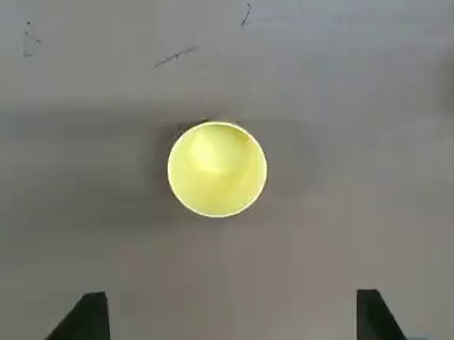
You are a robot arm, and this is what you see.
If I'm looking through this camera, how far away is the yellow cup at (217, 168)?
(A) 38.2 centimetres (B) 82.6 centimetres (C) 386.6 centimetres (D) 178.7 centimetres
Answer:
(A)
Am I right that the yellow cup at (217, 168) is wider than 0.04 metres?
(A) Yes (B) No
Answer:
(A)
